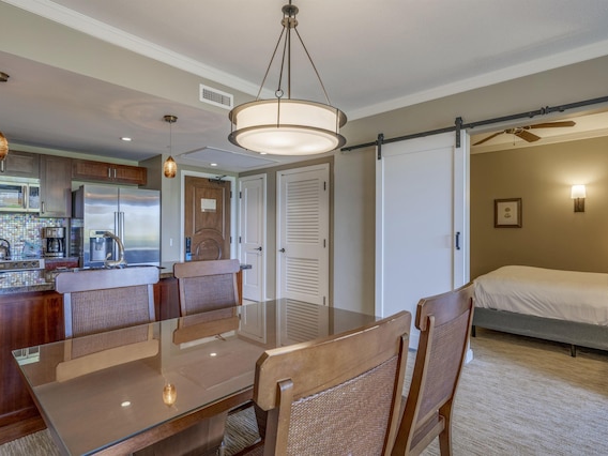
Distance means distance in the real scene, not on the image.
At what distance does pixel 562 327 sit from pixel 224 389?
3653mm

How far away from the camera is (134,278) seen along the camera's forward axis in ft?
6.00

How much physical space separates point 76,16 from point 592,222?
636cm

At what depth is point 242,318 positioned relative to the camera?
1959 mm

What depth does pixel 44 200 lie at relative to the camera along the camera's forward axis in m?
4.03

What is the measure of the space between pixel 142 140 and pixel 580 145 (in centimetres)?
603

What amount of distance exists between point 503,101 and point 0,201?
5380 millimetres

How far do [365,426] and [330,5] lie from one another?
2.22 meters

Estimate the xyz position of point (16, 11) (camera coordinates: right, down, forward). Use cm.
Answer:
(-169, -127, 188)

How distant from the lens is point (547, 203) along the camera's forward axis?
5264mm

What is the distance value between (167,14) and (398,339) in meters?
2.35

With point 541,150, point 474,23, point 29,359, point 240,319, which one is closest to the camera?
point 29,359

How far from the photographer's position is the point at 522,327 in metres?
3.63

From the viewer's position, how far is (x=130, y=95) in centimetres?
251

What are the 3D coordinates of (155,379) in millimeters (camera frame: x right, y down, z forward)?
(-510, 520, 1122)

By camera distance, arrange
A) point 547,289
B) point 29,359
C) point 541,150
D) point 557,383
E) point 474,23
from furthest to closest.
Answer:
point 541,150
point 547,289
point 557,383
point 474,23
point 29,359

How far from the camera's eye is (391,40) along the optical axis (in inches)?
96.9

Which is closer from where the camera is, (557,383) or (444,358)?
(444,358)

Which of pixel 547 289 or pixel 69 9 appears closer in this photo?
pixel 69 9

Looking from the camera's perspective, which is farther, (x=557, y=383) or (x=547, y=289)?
(x=547, y=289)

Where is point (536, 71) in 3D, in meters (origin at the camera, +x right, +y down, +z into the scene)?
(1.89, -1.28, 2.80)

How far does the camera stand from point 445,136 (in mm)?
3219

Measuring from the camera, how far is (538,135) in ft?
16.9
